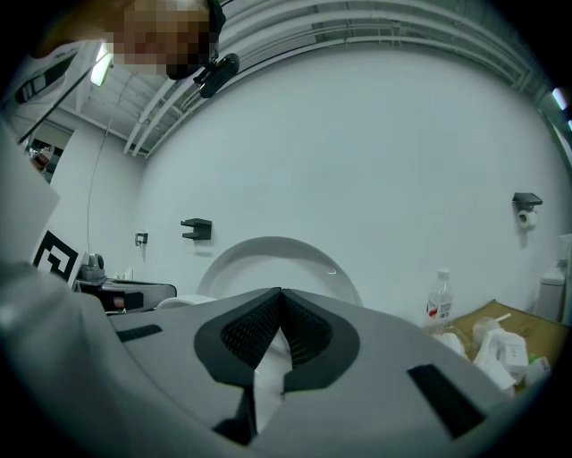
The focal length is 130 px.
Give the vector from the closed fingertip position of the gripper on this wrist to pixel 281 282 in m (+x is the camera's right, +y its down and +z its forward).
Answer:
(0.004, 0.053, 0.133)

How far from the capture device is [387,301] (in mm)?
321

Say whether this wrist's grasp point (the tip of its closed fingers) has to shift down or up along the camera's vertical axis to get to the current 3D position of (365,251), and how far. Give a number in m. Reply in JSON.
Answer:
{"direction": "down", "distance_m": 0.029}

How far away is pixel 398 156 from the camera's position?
374mm

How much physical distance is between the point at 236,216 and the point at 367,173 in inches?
22.09

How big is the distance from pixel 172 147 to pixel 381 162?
6.387 ft

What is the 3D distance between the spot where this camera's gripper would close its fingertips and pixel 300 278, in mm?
137

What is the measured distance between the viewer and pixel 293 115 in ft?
1.920

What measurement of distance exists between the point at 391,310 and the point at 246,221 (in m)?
0.627

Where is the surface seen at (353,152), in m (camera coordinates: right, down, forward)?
(0.265, -0.277, 0.443)

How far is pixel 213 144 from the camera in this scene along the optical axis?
2.644ft

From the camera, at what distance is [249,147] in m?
0.652

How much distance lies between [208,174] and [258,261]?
2.440ft

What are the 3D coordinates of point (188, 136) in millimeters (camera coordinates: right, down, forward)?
(-967, -902, 1050)

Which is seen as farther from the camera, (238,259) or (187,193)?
(187,193)

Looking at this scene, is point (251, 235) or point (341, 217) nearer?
point (341, 217)

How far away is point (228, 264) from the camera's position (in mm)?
275

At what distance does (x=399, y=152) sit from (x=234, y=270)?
0.656m

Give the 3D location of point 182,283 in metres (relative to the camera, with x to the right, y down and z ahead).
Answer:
(-0.624, 0.358, 0.684)

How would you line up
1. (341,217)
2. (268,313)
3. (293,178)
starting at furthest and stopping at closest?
1. (293,178)
2. (341,217)
3. (268,313)

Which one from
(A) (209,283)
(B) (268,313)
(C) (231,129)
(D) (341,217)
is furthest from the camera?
(C) (231,129)

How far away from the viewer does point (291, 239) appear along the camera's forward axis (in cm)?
23.2

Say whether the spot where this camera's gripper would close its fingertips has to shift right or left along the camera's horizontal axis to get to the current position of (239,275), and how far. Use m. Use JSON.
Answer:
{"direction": "left", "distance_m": 0.085}

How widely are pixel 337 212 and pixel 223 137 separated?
87.1 cm

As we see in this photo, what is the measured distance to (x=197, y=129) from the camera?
39.45 inches

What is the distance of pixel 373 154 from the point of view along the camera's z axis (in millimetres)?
413

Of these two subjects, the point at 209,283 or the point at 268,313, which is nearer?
the point at 268,313
